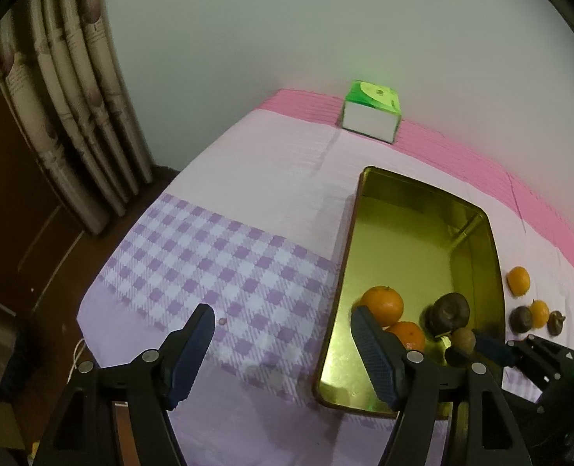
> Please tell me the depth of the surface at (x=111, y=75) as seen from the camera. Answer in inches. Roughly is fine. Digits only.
22
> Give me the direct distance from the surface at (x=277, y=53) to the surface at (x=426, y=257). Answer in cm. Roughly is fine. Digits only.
50
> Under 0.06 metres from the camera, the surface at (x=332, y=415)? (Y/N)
N
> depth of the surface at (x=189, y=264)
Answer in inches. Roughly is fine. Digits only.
9
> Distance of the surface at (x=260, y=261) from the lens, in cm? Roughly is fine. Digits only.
23
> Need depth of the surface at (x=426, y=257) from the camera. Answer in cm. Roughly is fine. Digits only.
24
